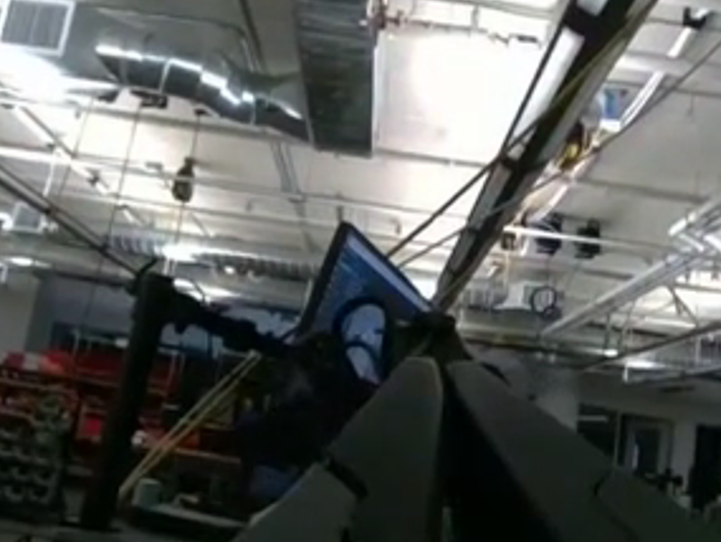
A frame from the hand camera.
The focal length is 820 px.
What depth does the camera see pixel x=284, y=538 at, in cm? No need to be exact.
about 6 centimetres

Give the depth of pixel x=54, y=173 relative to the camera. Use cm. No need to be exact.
about 537 centimetres

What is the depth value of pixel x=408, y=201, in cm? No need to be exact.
about 526 centimetres

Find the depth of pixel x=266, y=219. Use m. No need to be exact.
about 5.42 metres

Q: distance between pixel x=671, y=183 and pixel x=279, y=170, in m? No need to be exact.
about 2.36 metres

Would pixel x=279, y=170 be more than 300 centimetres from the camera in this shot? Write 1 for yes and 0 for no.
1

